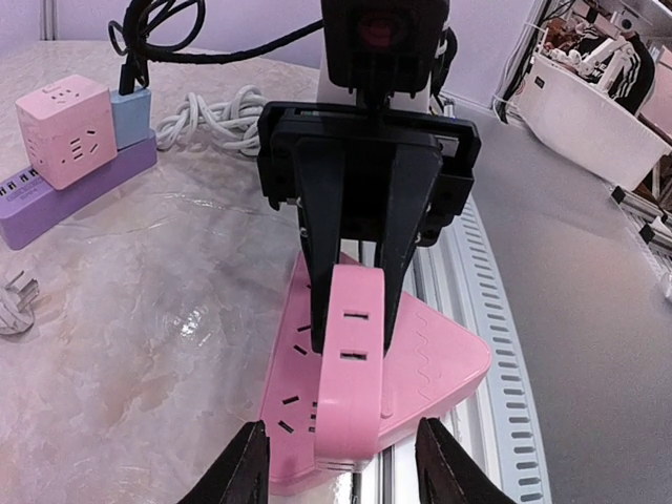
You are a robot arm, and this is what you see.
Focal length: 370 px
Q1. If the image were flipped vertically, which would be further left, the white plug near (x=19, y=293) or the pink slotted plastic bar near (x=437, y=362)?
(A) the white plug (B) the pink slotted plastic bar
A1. A

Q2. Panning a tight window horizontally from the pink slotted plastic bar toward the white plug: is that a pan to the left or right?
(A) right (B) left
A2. B

